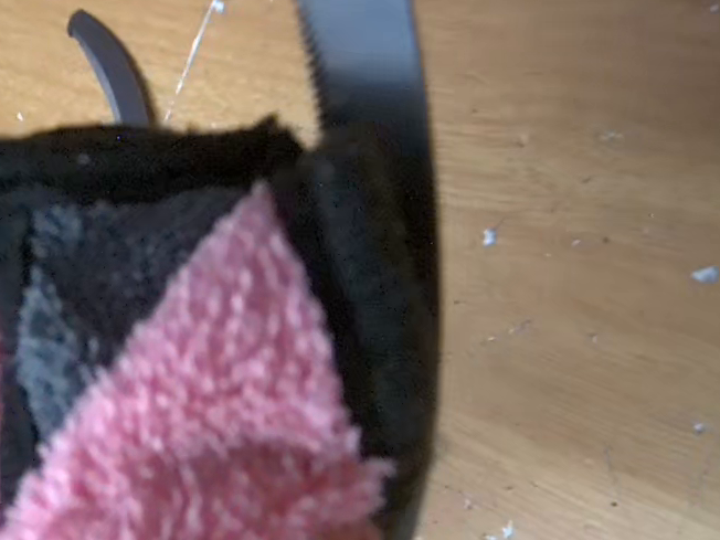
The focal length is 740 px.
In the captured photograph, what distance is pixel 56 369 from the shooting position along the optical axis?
0.056 metres

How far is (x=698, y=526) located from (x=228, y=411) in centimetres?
17.2

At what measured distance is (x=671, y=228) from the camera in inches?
8.16

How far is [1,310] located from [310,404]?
0.027 metres

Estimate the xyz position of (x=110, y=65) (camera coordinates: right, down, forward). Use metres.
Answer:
(-0.092, -0.073, 0.278)

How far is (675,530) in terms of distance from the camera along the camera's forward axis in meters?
0.202

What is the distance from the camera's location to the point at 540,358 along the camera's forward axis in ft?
0.708

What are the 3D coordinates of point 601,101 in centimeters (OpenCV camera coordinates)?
(5.2, -3.5, 21.5)

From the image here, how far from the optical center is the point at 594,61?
21.6cm

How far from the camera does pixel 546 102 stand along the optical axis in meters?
0.220

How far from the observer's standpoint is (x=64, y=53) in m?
0.293

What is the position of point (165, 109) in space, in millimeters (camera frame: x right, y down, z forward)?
(-69, -54, 270)

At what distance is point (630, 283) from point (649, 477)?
0.141 feet

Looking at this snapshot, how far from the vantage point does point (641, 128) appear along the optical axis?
211 mm

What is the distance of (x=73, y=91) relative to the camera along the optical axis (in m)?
0.290

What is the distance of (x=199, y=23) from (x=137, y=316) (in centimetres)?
22.5
